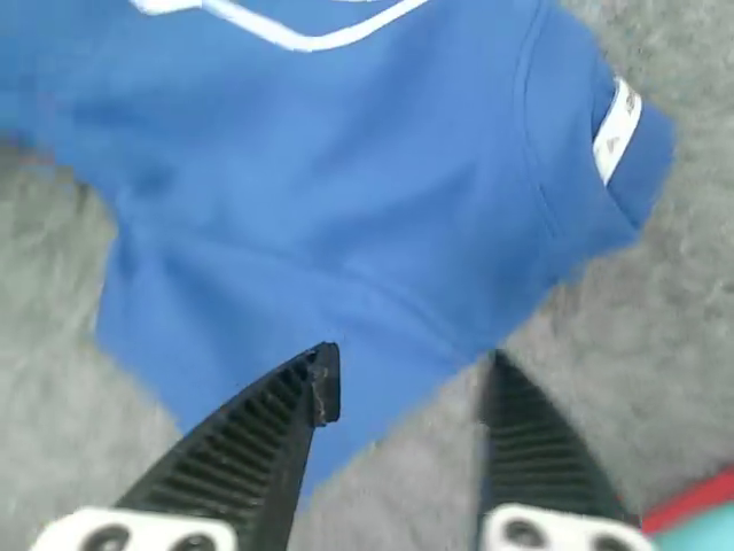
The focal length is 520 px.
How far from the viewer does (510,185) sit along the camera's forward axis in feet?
0.674

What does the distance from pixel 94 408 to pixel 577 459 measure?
0.660ft

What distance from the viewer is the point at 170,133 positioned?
19.7 cm

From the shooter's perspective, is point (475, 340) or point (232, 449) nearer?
point (232, 449)

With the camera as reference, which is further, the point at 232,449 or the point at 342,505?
the point at 342,505

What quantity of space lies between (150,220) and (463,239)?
12.4 centimetres

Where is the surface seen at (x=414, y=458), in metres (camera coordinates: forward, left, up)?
(0.236, -0.023, -0.085)

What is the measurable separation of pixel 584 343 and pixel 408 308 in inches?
3.18

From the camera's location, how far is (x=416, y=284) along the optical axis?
0.705 ft

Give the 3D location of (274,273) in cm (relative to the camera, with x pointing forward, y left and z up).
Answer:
(21.1, 3.6, -0.1)

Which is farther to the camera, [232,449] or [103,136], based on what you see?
[103,136]

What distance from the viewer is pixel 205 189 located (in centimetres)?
20.3

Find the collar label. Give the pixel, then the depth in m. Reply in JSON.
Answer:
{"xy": [617, 127], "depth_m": 0.206}

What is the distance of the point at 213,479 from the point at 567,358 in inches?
7.23

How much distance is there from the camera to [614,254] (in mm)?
220

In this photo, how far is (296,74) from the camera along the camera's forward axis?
7.66 inches

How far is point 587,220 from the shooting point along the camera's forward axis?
21.2 cm

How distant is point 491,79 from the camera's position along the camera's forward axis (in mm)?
198
